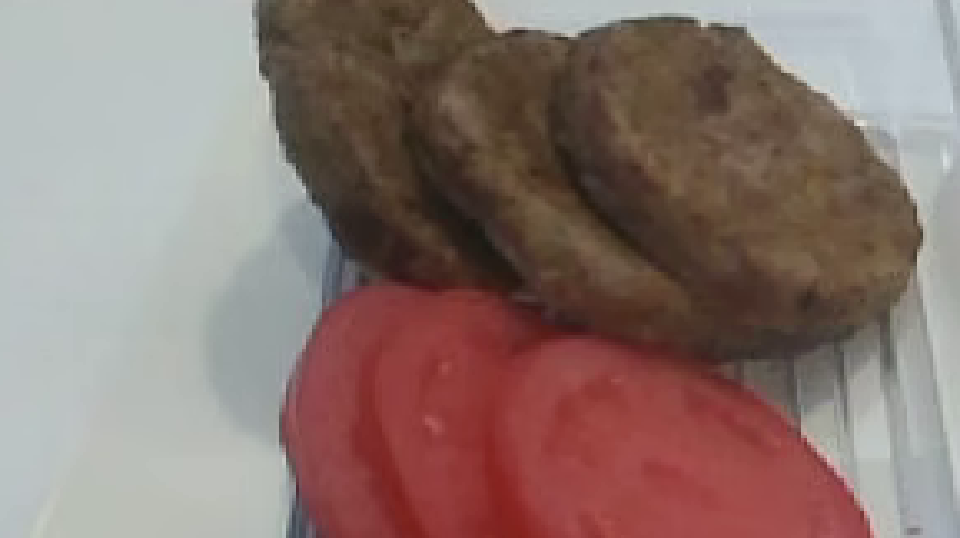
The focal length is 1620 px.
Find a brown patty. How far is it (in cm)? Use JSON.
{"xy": [749, 187], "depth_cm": 33.5}
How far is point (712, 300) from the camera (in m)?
0.323
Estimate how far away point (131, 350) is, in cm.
36.3
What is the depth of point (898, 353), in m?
0.363
